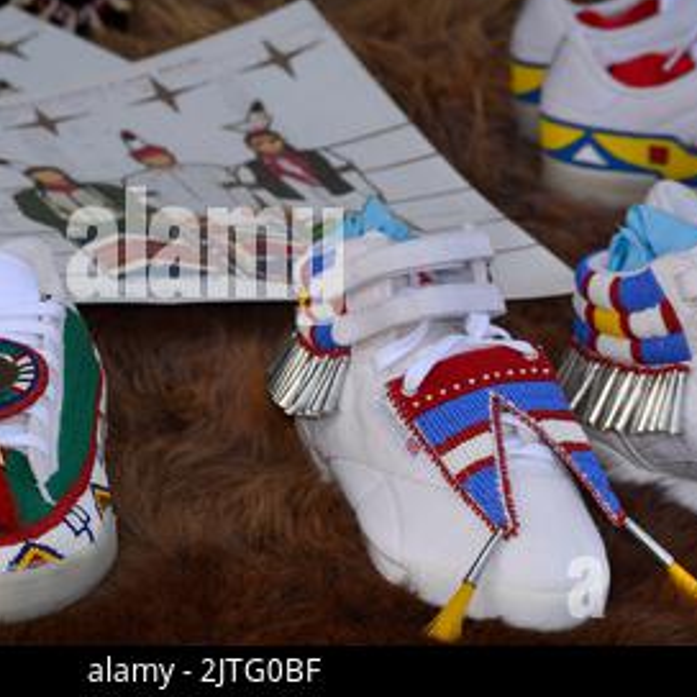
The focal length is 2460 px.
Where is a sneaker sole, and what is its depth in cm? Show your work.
Pixel: (447, 582)
Endpoints: (298, 431), (567, 629)
Size in the image = √((567 − 298)² + (629 − 431)²) = 334 px
Real size ≈ 15.2 cm
Distance from the camera = focal length × real size ÷ size in the image = 2460 × 15.2 ÷ 334 = 112.0 cm
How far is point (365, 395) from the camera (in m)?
1.238
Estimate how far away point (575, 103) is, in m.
1.558
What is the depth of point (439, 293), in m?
1.229
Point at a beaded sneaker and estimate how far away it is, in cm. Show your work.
Pixel: (449, 429)
Endpoints: (331, 244), (567, 623)
Size in the image = √((567 − 331)² + (623 − 244)²) = 446 px
Real size ≈ 21.8 cm
Distance from the camera = focal length × real size ÷ size in the image = 2460 × 21.8 ÷ 446 = 120.2 cm
